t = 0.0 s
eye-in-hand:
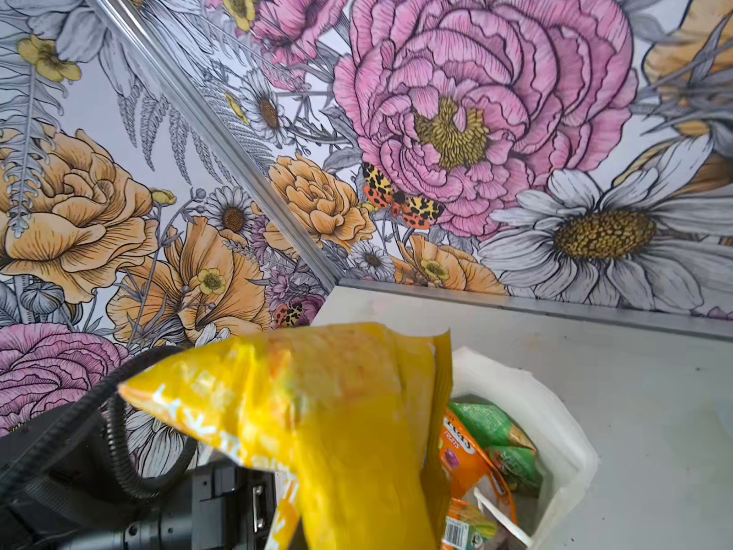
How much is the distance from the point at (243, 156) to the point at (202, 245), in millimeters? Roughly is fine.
The straight-line distance between the point at (243, 156) and the point at (202, 245) is 206 mm.
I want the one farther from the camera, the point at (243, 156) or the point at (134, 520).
As for the point at (243, 156) and the point at (134, 520), the farther away is the point at (243, 156).
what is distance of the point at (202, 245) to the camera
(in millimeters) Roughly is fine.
The estimated depth of the point at (202, 245) from the camera is 662 mm.
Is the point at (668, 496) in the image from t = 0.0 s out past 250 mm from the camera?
Yep
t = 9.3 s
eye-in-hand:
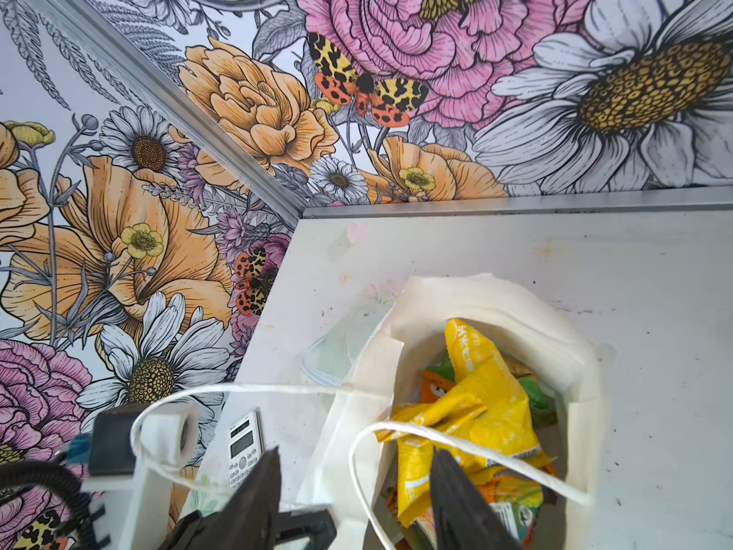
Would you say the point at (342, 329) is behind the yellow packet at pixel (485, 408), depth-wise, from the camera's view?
Yep
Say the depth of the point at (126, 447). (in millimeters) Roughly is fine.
From where the picture was taken, the point at (126, 447) is about 155 mm away.
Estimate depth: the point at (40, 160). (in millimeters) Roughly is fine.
The distance between the lens and the point at (40, 160) is 428 mm.
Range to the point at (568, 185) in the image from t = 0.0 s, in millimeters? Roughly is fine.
The estimated depth of the point at (568, 185) in the image from t = 0.0 s from the camera is 384 mm.
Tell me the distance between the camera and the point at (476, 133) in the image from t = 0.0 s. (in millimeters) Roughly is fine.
The depth at the point at (476, 133) in the image from t = 0.0 s is 397 mm.
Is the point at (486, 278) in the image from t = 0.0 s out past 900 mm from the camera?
Nope
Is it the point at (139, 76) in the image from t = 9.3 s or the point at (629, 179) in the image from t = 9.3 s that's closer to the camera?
Out of the point at (139, 76) in the image from t = 9.3 s and the point at (629, 179) in the image from t = 9.3 s, closest to the camera is the point at (629, 179) in the image from t = 9.3 s.
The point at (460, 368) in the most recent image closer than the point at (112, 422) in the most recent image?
Nope
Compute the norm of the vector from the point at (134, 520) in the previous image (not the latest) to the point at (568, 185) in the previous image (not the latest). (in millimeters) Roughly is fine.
The real-world distance between the point at (134, 520) in the previous image (not the latest) and the point at (568, 185) in the previous image (not the latest) is approximately 514 mm.
